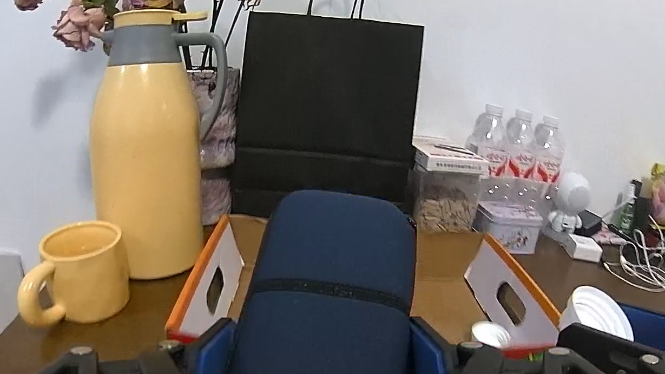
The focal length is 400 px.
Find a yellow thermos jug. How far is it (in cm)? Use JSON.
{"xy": [145, 176], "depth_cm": 40.9}
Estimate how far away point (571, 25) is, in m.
0.585
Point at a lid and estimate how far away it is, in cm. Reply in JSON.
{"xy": [597, 316], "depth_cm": 14.8}
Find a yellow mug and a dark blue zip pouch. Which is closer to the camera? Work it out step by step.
Yellow mug: at (76, 278), depth ≈ 33.9 cm
Dark blue zip pouch: at (329, 304), depth ≈ 13.7 cm
Compare the depths: 13.7 < 33.9
Closer: dark blue zip pouch
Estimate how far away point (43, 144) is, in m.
0.655
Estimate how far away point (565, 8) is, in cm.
57.2
